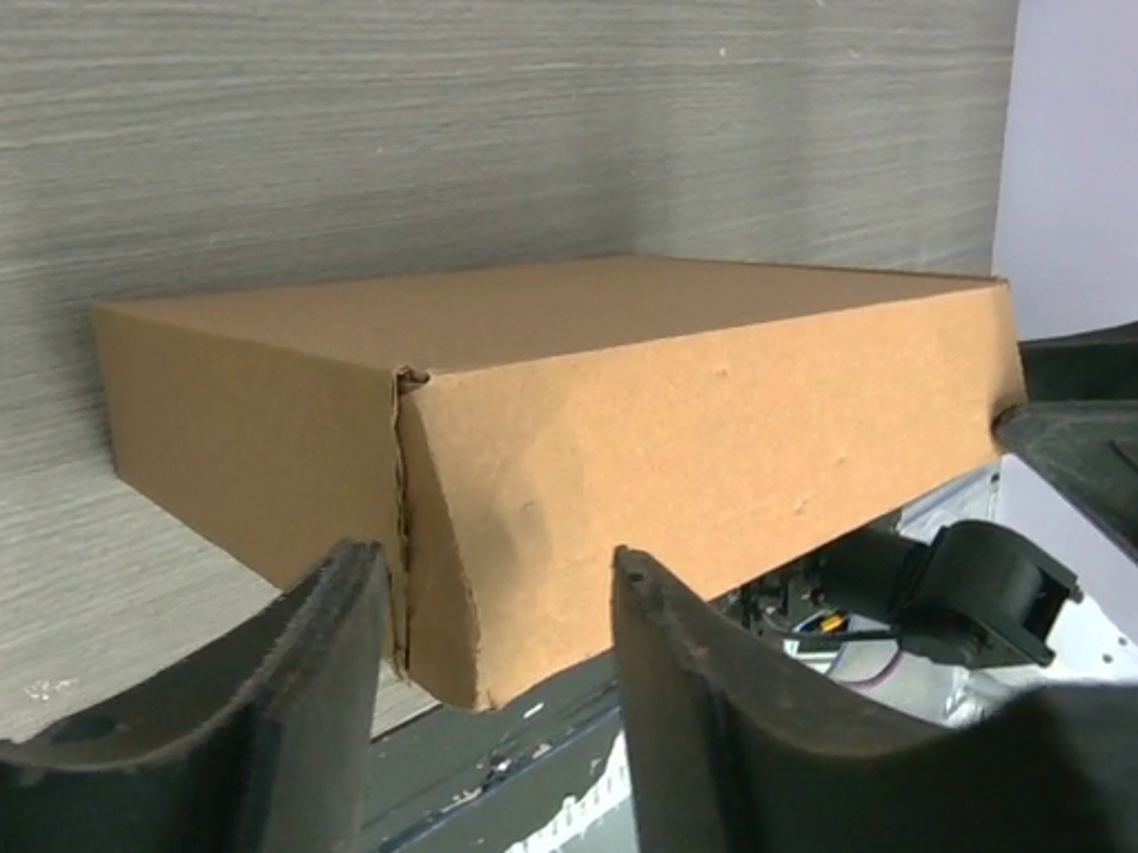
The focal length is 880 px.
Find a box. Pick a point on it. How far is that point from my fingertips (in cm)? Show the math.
Where the fingertips would meet: at (494, 557), depth: about 14.9 cm
Box: at (504, 424), depth: about 16.0 cm
Forward = object depth - fingertip depth = 16.0 - 14.9 = 1.1 cm
Right of the fingertips: about 0.2 cm
Down from the fingertips: about -2.3 cm
Straight-line distance = sqrt(forward^2 + right^2 + down^2) = sqrt(1.1^2 + 0.2^2 + (-2.3)^2) = 2.6 cm
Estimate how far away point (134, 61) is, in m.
0.28
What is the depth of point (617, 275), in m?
0.33
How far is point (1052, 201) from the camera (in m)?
0.73
